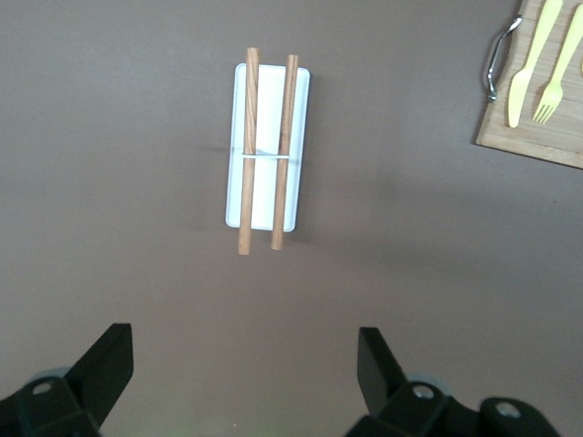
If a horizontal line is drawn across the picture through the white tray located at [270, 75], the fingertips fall below it.
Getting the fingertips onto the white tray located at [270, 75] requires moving 0 inches to the right, 8 inches up and 16 inches forward.
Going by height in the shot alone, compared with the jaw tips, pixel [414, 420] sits lower.
